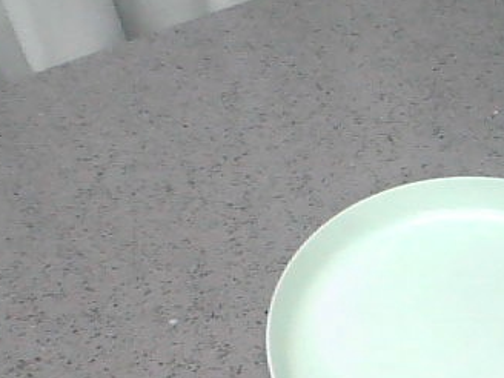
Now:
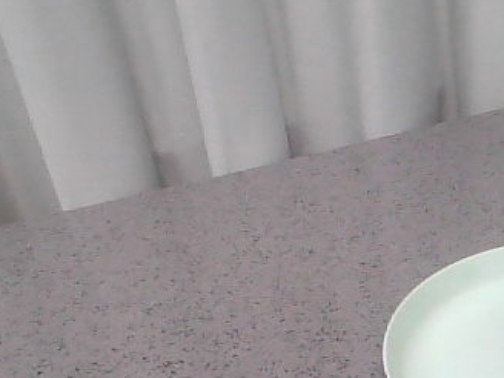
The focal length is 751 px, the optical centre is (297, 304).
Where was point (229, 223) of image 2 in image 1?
[65, 147]
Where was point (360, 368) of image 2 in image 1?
[242, 355]
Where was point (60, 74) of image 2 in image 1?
out of view
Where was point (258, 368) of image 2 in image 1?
[129, 362]
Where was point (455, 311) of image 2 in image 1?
[338, 274]
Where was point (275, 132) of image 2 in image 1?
[102, 10]
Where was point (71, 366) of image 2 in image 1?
out of view
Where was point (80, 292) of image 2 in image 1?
out of view
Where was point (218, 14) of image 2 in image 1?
out of view
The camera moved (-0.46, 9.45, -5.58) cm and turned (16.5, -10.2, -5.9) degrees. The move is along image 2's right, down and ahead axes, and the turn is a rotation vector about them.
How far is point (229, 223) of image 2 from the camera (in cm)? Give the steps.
Match in image 1: (65, 147)
Lens distortion: small
Corrected for the turn = (65, 147) rotated by (-16.5, 10.2, 5.9) degrees = (214, 353)
Disparity in y = 353 - 223 = 130 px
Pixels from centre = 353 - 304 = 49 px
Depth = (focal length * move down - pixels from centre * move ahead) / disparity = (751 * 9.45 - 49 * (-5.58)) / 130 = (7096.95 - (-273.42)) / 130 = 7370.37 / 130 = 56.7 cm
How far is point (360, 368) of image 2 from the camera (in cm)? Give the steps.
Match in image 1: (242, 355)
Lens distortion: small
Corrected for the turn = (242, 355) rotated by (-16.5, 10.2, 5.9) degrees = (361, 584)
Disparity in y = 584 - 368 = 216 px
Pixels from centre = 584 - 304 = 280 px
Depth = (focal length * move down - pixels from centre * move ahead) / disparity = (751 * 9.45 - 280 * (-5.58)) / 216 = (7096.95 - (-1562.4)) / 216 = 8659.35 / 216 = 40.1 cm
